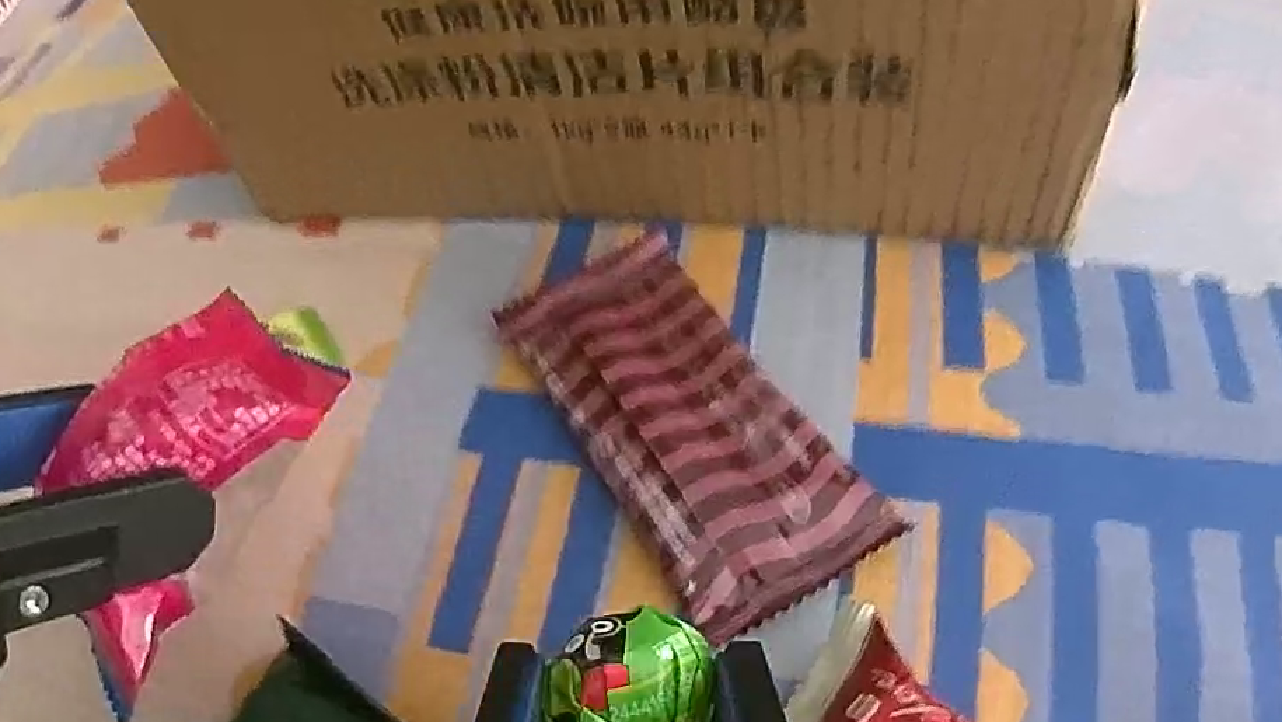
Moving from the pink packet near (x=213, y=390) to the maroon striped pack, does the horizontal pixel coordinate increase?
Yes.
If a tool must reach the maroon striped pack from the side not facing the pink packet near (x=213, y=390), is that right or left, from the camera's view?
Right.
If you slide a card upward over the picture from the bottom, which of the pink packet near (x=213, y=390) or the maroon striped pack disappears later?
The pink packet.
